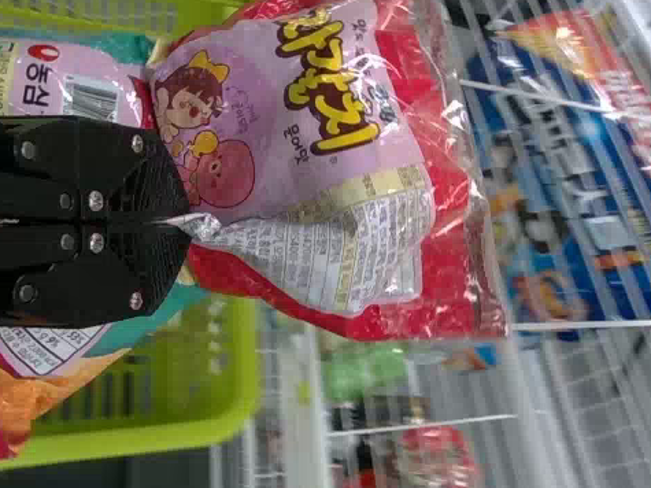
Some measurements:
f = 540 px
Question: Depth estimate for the surface at (579, 113), please.
Answer: 409 mm

Question: Find the distance between the surface at (592, 71) and the camera.
Answer: 425 mm

Question: I want to know how far the surface at (607, 295) is from the surface at (592, 71).
Answer: 189 mm

Question: does the surface at (566, 110) sit closer to the lens than the surface at (400, 442) does
(Y/N)
Answer: Y

Question: the depth at the surface at (607, 295)?
Answer: 374 mm

Question: Assess if the surface at (459, 466) is at a larger distance from the camera than the surface at (591, 247). (Y/N)
Answer: Y

